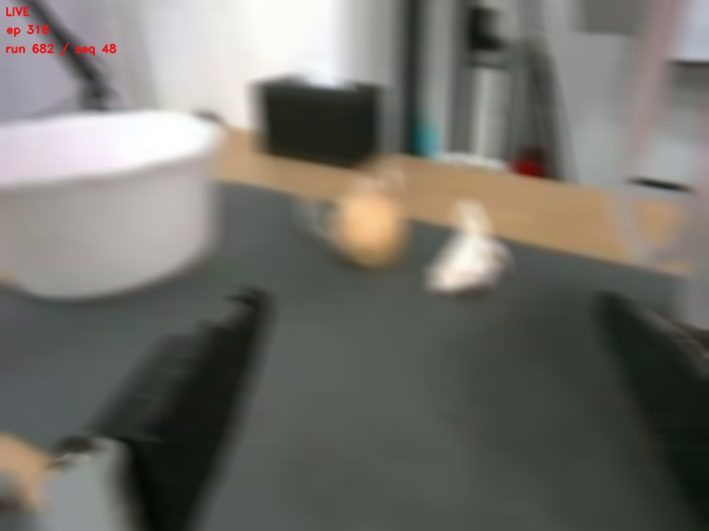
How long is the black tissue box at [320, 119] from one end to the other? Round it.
9 in
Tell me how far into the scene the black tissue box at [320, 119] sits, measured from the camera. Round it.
28 in
